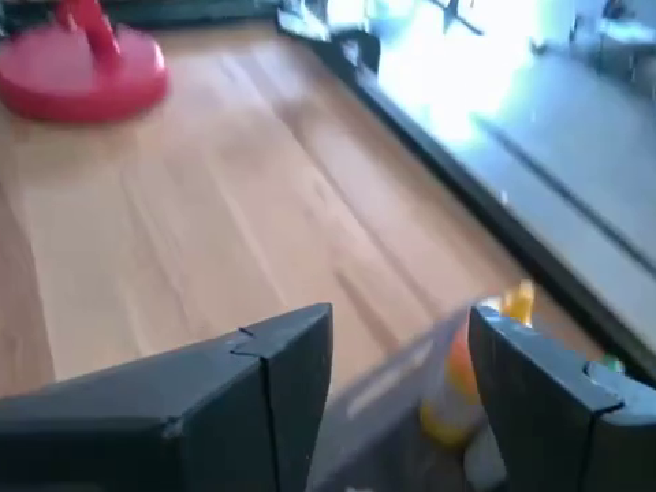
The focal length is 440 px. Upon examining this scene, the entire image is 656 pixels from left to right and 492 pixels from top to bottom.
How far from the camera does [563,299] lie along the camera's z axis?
1.055ft

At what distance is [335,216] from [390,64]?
2227 millimetres

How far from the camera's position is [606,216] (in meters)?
1.680

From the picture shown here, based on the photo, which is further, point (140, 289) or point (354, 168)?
point (354, 168)

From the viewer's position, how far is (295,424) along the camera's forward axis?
74mm

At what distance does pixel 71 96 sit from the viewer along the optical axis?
1.299 feet

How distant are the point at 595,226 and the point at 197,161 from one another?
1.695 m

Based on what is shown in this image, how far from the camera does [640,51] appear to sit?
2.560 metres

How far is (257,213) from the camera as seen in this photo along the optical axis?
359 millimetres

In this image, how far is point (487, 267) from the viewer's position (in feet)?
1.129

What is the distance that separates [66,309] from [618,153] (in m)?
2.343

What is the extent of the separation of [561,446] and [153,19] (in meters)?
0.601

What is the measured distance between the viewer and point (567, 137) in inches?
80.60

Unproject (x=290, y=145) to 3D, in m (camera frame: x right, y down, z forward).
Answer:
(-0.034, -0.094, 0.421)

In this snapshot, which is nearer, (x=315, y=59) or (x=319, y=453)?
(x=319, y=453)

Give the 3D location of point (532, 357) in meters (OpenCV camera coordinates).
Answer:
(0.035, 0.019, 0.073)

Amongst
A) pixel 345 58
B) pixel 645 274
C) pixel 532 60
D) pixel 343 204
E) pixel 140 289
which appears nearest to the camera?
pixel 140 289
